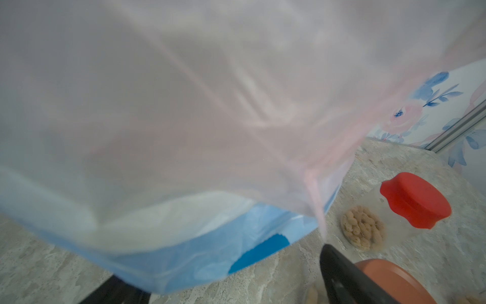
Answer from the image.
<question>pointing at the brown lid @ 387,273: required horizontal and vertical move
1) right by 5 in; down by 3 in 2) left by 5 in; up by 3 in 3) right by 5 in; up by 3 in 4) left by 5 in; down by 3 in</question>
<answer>1</answer>
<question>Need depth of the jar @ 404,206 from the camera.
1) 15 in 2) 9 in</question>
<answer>2</answer>
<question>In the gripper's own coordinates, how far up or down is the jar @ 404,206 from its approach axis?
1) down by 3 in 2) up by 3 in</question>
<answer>1</answer>
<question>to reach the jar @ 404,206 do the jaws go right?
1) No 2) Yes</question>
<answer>2</answer>
